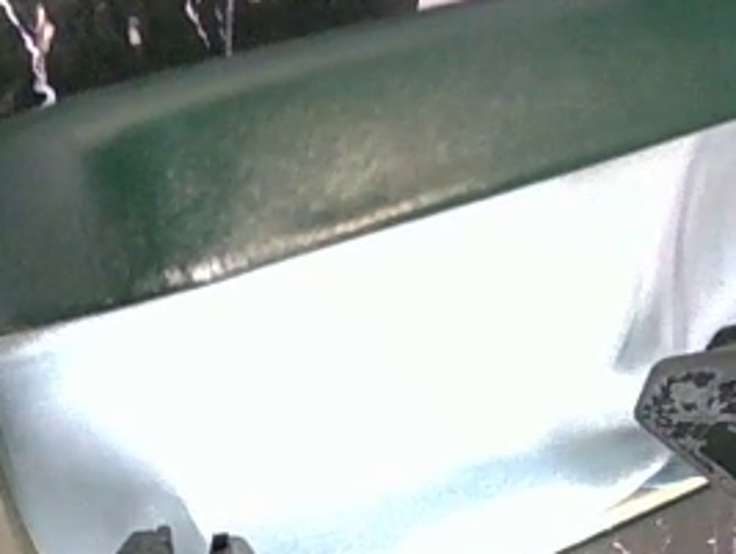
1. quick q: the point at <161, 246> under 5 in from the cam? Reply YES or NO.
YES.
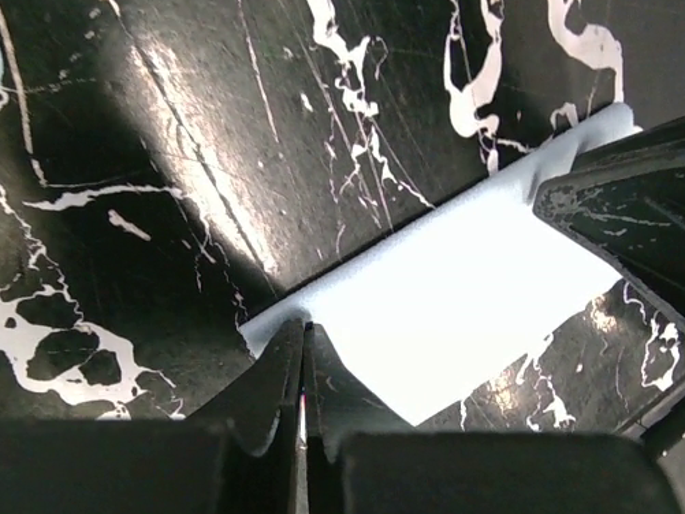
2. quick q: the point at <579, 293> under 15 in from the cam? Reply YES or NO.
YES.
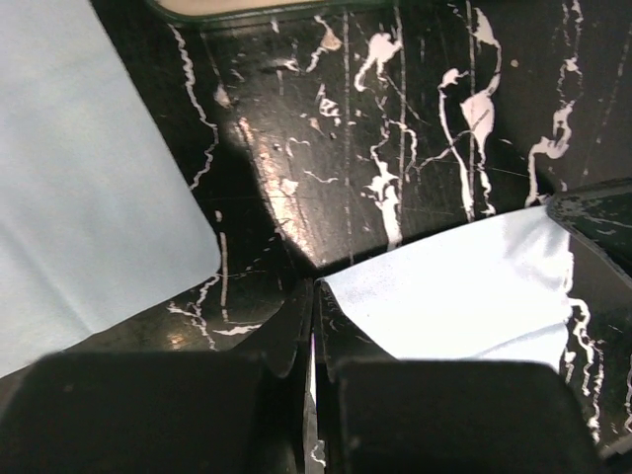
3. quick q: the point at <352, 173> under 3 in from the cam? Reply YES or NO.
NO.
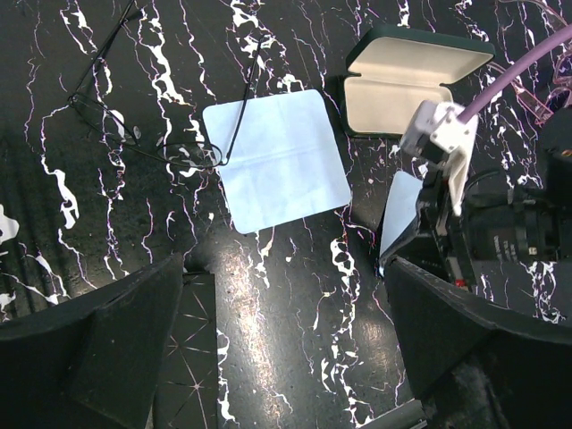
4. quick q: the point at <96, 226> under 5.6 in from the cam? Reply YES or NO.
NO.
